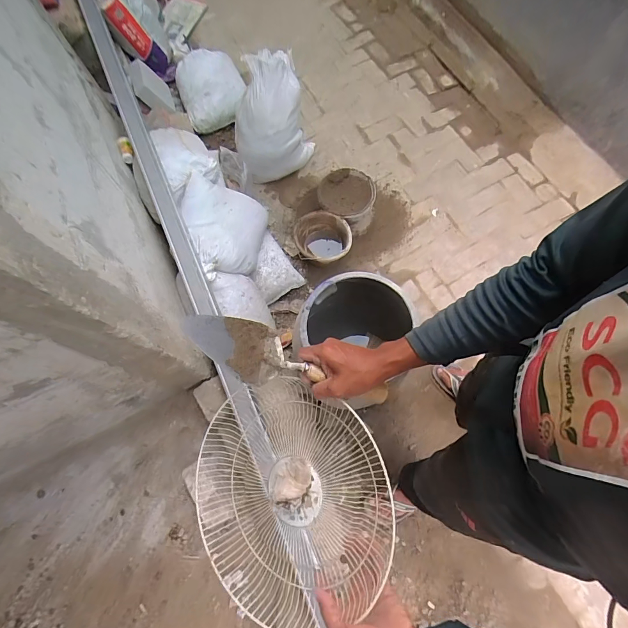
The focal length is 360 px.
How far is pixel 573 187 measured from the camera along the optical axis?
153.9cm

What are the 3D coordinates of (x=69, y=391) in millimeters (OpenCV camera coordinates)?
(-613, 195, 902)

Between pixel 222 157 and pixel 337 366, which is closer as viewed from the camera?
pixel 337 366

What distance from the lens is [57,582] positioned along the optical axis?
113.2 centimetres

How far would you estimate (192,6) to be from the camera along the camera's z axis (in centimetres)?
205.6

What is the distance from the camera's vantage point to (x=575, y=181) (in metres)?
1.536

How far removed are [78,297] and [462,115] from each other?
1797 millimetres

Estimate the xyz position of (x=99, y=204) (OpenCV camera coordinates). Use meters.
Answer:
(-0.578, -0.294, 0.970)

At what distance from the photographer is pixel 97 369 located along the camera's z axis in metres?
0.856

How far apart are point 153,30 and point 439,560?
2735 mm

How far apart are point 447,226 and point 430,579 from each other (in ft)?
4.316

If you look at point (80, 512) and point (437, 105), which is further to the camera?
point (437, 105)

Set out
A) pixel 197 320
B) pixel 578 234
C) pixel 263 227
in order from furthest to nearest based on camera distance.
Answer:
1. pixel 263 227
2. pixel 197 320
3. pixel 578 234

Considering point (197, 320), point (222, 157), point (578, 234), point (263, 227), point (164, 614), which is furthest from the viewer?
point (222, 157)

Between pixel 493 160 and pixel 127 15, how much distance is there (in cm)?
191.9

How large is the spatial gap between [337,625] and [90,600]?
3.640 feet

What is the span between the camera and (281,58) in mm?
1320

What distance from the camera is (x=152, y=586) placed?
3.724 feet

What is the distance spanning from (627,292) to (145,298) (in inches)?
38.75

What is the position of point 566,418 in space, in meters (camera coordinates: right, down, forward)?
(0.201, 0.083, 0.286)

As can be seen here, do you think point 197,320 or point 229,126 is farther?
point 229,126

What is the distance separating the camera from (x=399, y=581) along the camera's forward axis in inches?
45.42

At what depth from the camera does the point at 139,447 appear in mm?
1274
